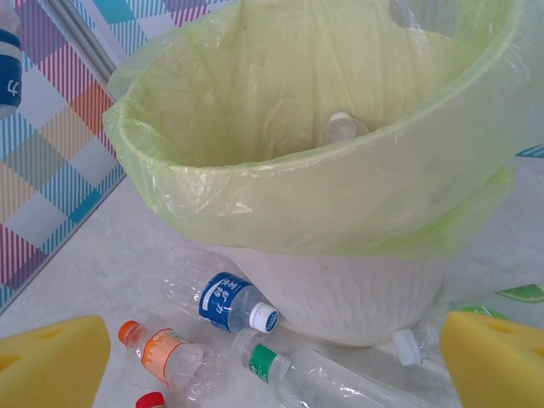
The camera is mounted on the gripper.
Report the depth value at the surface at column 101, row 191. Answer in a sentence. Along the camera's viewing axis, the surface at column 101, row 191 is 80.5 cm out.
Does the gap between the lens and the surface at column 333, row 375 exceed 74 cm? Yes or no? No
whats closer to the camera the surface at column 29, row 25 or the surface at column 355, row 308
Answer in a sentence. The surface at column 29, row 25 and the surface at column 355, row 308 differ in depth, and the closer of them is the surface at column 355, row 308.
